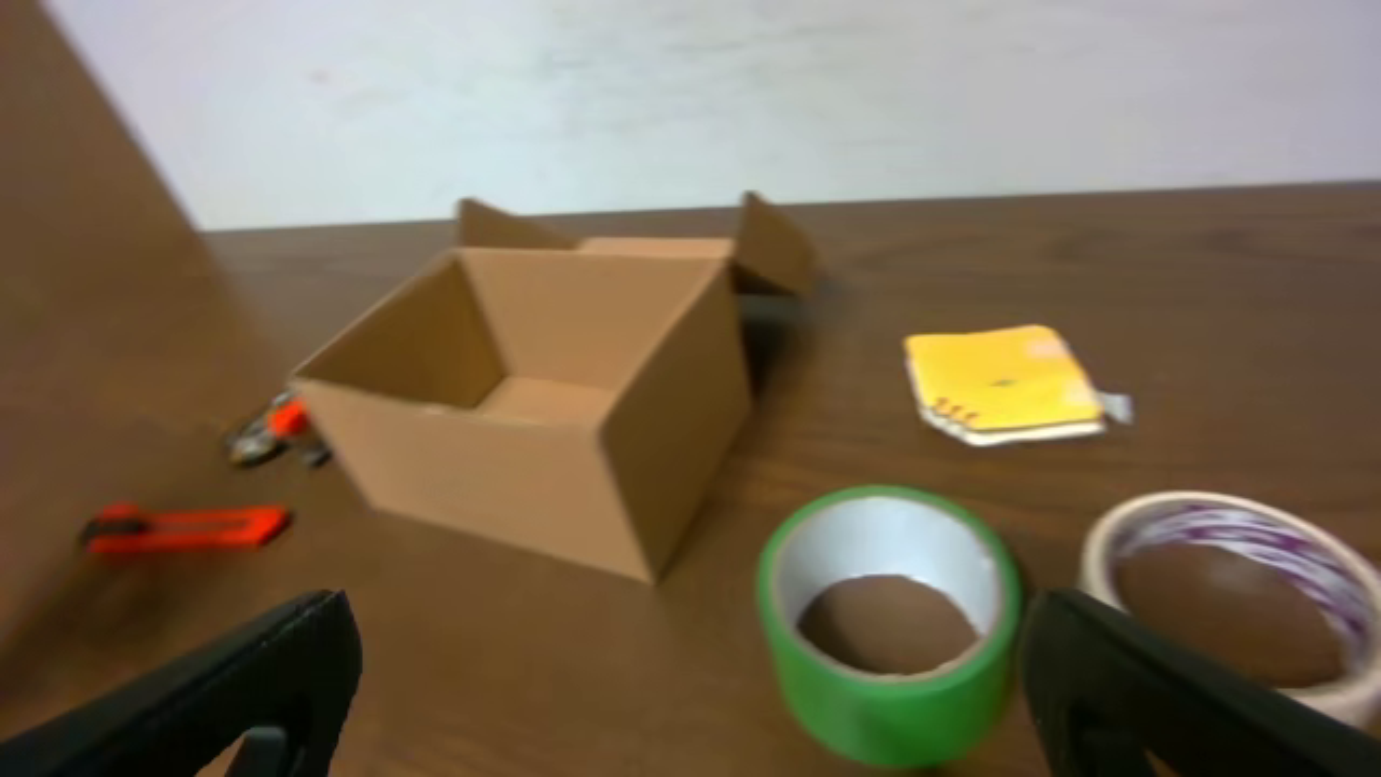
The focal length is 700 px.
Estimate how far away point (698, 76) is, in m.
0.58
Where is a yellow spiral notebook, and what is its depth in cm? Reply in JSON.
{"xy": [1000, 380], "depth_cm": 35.4}
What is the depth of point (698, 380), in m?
0.34
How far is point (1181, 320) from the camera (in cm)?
39.3
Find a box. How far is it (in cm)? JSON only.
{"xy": [525, 398], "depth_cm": 46.6}
